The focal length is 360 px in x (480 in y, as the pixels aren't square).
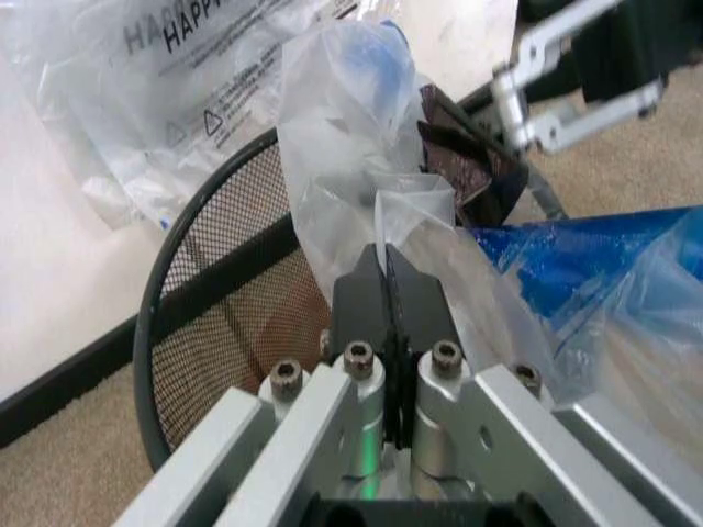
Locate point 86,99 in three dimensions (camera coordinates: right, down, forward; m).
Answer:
(-0.205, -0.097, 0.274)

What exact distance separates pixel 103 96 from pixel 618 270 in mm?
343

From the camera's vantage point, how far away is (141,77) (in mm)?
291

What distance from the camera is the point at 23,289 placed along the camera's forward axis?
1.261ft

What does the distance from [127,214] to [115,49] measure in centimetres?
10.2

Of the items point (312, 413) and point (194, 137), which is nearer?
point (312, 413)

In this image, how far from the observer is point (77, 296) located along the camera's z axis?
42.1cm

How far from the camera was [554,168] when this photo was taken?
59.7cm

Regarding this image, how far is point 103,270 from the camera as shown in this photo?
1.390ft

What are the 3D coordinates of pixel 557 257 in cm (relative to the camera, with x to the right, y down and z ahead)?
(7.6, -0.2, 13.0)

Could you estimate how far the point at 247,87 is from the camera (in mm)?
360

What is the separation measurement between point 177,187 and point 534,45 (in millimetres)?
292

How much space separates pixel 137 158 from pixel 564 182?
598mm

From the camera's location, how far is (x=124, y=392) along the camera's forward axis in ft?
1.57

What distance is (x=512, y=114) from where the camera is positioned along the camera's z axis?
166 mm

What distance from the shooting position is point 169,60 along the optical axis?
0.991 feet

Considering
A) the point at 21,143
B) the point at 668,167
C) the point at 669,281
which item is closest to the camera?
the point at 669,281

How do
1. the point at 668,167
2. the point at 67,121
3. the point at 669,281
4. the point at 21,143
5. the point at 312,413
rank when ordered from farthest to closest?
the point at 668,167, the point at 21,143, the point at 67,121, the point at 669,281, the point at 312,413

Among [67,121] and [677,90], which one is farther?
[677,90]

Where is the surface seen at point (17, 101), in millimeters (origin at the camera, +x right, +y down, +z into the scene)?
(-297, -109, 316)

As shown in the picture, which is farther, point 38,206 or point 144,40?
point 38,206

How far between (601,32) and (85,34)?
327 millimetres

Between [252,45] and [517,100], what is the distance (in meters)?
0.28
